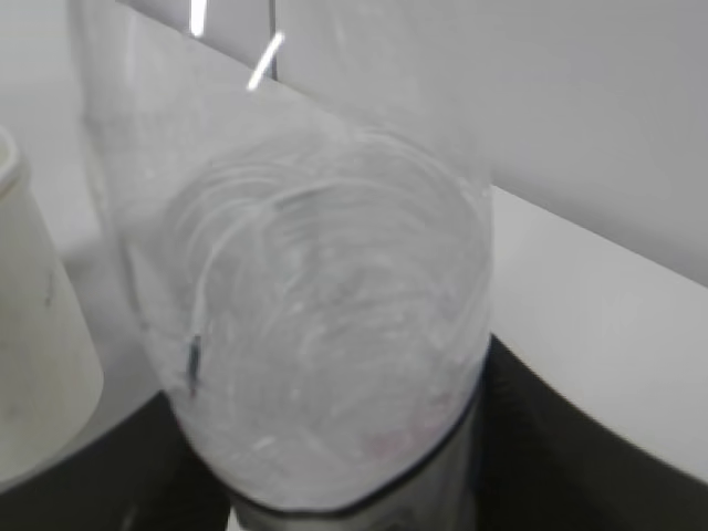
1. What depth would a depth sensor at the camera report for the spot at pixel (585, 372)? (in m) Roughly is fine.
0.27 metres
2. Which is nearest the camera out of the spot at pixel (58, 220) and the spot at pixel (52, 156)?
The spot at pixel (58, 220)
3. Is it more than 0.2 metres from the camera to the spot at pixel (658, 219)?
Yes
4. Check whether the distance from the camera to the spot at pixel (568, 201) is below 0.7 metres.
Yes
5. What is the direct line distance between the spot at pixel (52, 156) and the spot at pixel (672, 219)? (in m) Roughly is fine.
0.41 metres
